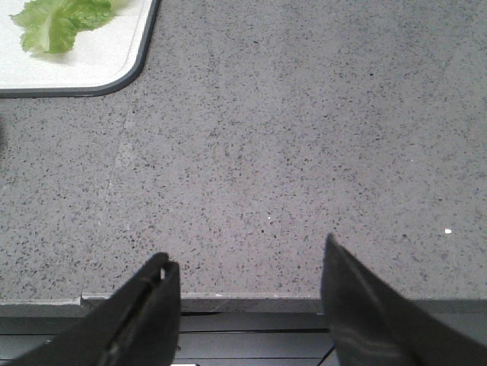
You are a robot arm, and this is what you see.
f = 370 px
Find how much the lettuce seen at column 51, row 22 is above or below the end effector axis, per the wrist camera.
Up 3.2 inches
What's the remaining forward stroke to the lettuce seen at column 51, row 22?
12.9 inches
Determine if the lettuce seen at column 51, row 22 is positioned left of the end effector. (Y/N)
Y
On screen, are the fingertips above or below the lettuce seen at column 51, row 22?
Below
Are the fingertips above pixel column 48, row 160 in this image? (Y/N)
N
